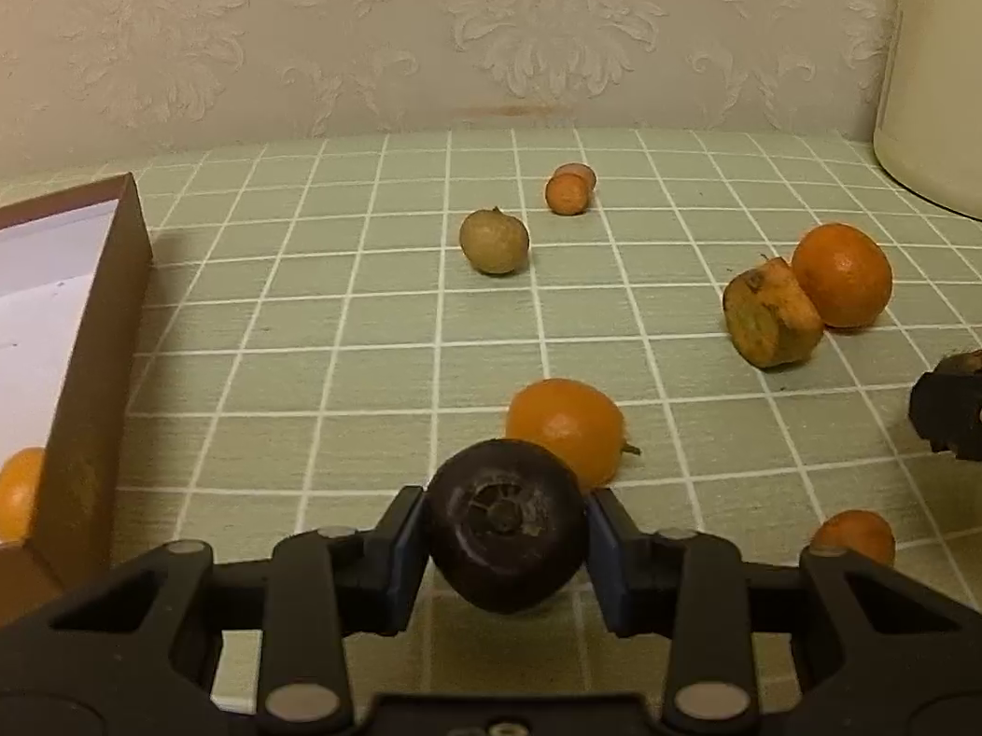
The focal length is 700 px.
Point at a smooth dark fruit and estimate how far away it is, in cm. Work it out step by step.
Pixel: (506, 537)
Edge pixels: (456, 455), (557, 590)
Size in pixels = √((557 − 456)² + (590 − 455)²) = 169 px
Actual size ≈ 3.5 cm
Depth = focal length × actual size / size in pixels = 700 × 3.5 / 169 = 14.5 cm
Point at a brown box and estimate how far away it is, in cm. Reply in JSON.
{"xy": [89, 379], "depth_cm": 18.3}
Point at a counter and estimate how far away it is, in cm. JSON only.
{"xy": [341, 313], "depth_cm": 26.4}
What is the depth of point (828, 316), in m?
0.246
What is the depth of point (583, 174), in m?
0.323
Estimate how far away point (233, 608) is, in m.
0.091
